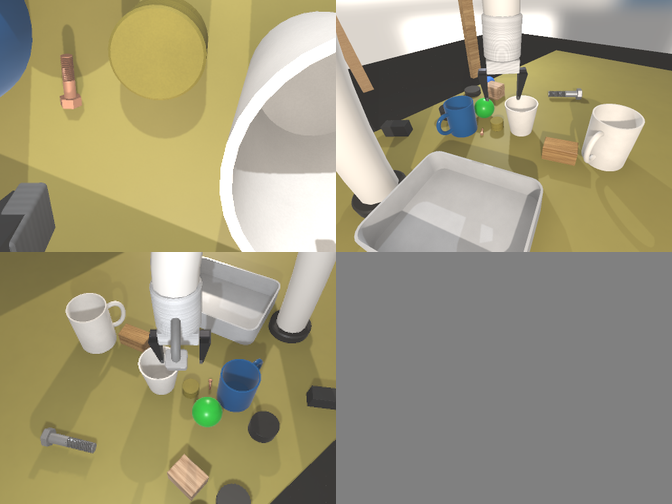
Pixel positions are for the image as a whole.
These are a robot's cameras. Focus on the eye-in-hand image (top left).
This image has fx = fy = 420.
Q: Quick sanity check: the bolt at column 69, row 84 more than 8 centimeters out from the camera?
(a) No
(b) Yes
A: (b)
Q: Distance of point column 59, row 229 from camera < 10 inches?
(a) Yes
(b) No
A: (a)
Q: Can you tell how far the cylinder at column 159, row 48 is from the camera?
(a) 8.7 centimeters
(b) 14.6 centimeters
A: (b)
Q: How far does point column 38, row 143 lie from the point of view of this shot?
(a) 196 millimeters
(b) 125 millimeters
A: (a)
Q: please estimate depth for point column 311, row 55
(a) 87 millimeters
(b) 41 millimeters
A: (a)
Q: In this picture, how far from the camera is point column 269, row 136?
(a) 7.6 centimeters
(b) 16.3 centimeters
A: (b)
